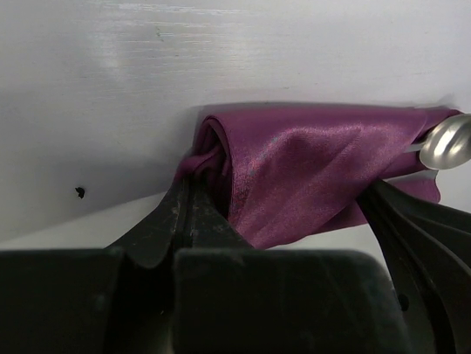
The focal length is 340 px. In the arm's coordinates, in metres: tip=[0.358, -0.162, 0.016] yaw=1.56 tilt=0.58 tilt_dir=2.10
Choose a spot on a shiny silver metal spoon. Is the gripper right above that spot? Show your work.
Shiny silver metal spoon: pixel (450, 144)
Going straight down, the gripper lands at: (186, 181)
Offset right in the image ≈ 0.205 m
Offset up in the image ≈ -0.041 m (measured in the arm's xy plane; from this camera angle, the point appears above the landing spot)
Image right, in the arm's axes = (cos(yaw), sin(yaw)) = (cos(1.56), sin(1.56)) = (0.011, 1.000)
Image up, in the arm's axes = (-sin(yaw), cos(yaw)) = (-1.000, 0.011)
Move = offset right · image right + offset up · image up = 0.205 · (0.011, 1.000) + (-0.041) · (-1.000, 0.011) = (0.043, 0.205) m
Goal = tip + move = (0.358, -0.162) + (0.043, 0.205) = (0.401, 0.043) m
Length of the move = √(0.043² + 0.205²) = 0.209 m
Lined up (within 0.02 m)? 0.209 ≥ 0.02, so no
